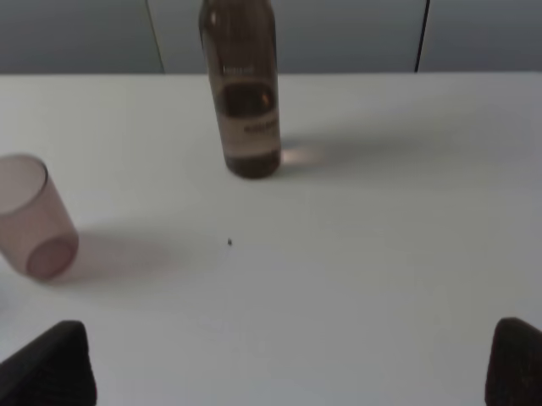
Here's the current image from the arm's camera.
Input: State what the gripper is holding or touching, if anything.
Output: Nothing
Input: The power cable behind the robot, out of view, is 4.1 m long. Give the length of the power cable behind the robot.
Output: The power cable is 4.1 m long.
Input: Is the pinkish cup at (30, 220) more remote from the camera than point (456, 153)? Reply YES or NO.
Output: NO
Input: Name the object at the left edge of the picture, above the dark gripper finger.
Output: A pinkish cup
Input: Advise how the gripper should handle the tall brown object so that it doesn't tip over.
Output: Grip its sides gently, keeping it upright
